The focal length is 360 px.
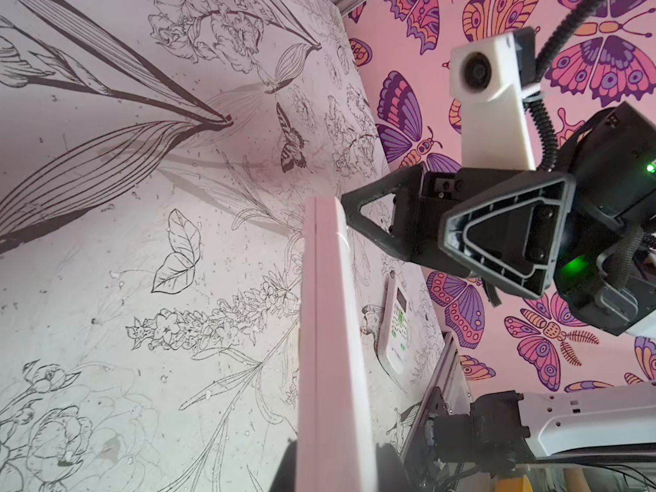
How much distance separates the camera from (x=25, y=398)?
178 mm

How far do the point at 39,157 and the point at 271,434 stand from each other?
24.4cm

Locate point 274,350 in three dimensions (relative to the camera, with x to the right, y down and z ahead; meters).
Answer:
(-0.049, 0.091, 0.329)

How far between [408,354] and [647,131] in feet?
1.434

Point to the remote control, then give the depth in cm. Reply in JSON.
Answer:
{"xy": [396, 330], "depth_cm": 52.8}

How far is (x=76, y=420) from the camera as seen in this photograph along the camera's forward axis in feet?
0.630

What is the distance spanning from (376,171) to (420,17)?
0.323 metres

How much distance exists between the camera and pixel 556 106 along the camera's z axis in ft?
2.173

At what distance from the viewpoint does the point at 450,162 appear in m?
0.766

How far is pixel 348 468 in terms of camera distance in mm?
69

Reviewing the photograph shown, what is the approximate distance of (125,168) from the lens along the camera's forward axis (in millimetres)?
258

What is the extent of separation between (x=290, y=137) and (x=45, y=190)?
0.290 metres

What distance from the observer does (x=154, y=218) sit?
266 mm

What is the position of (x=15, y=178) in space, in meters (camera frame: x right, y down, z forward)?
(-0.170, -0.034, 0.202)

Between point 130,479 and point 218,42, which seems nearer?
point 130,479

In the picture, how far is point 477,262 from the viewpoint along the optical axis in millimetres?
182

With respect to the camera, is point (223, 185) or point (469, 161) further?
point (223, 185)

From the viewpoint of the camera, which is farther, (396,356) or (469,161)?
(396,356)
